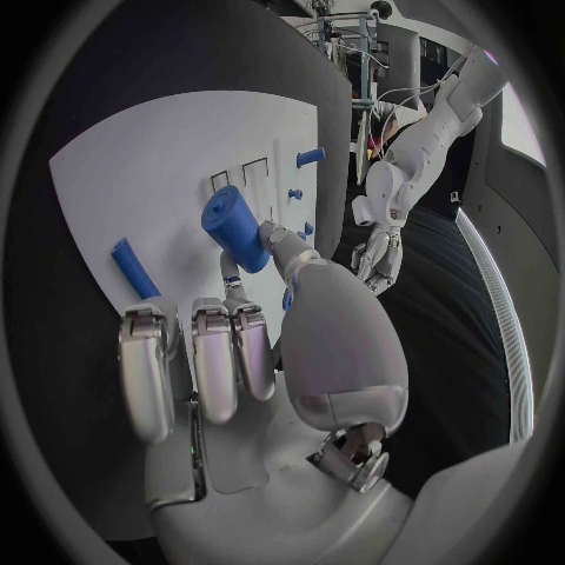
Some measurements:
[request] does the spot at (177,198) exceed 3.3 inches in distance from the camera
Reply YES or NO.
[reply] YES
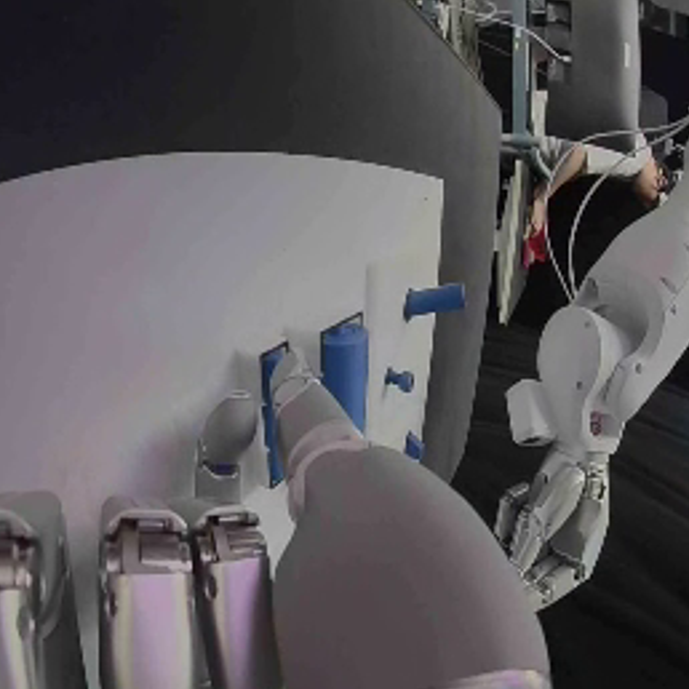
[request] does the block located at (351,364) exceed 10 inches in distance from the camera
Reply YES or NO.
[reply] NO
